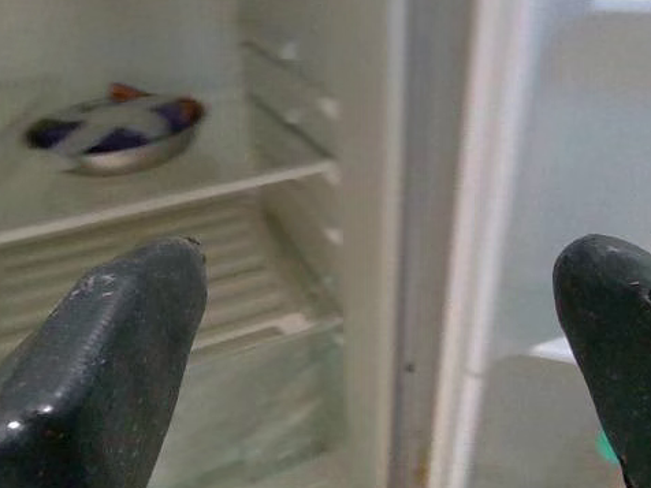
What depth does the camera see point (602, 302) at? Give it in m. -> It's 0.084 meters away.
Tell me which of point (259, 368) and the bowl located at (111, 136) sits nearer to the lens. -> The bowl located at (111, 136).
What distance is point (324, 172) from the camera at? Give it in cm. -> Its depth is about 51.4 centimeters.
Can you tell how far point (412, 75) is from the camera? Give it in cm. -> Depth: 36.1 centimeters.
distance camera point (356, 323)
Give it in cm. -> Depth: 56.1 centimeters.
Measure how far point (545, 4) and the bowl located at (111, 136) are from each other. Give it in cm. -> Just about 39.6 centimeters.
